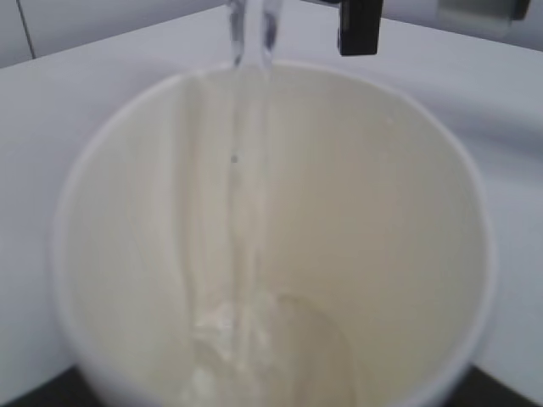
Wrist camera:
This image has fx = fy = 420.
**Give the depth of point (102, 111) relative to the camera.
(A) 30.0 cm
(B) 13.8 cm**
A

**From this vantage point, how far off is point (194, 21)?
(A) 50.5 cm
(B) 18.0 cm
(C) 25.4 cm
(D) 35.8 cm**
A

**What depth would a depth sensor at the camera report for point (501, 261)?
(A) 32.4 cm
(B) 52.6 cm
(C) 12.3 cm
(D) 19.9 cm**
D

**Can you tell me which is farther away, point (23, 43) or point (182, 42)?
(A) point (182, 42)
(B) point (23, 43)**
A

